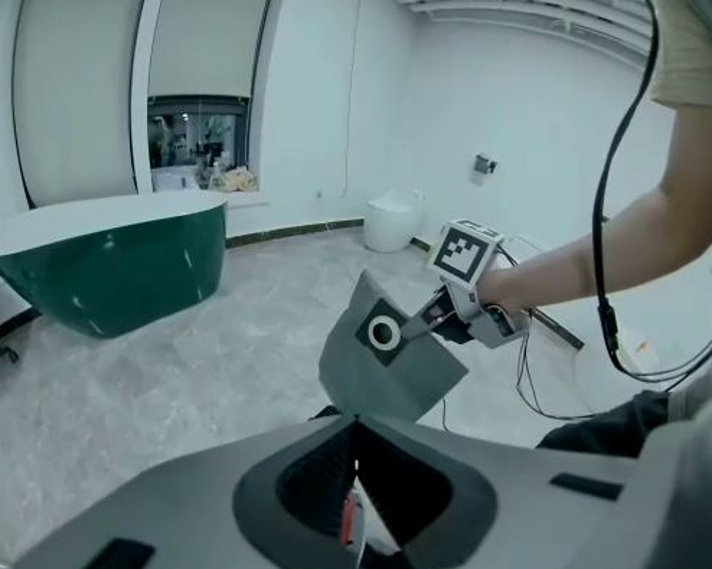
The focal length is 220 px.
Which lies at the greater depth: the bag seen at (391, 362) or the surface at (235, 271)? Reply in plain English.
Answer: Of the bag seen at (391, 362) and the surface at (235, 271), the more remote from the camera is the surface at (235, 271).
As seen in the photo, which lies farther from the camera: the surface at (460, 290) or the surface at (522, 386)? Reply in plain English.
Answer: Looking at the surface at (460, 290) and the surface at (522, 386), the one further back is the surface at (522, 386).
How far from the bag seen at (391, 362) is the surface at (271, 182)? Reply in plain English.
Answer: The Euclidean distance from the surface at (271, 182) to the bag seen at (391, 362) measures 178 cm.
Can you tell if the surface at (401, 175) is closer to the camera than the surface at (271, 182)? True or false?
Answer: False
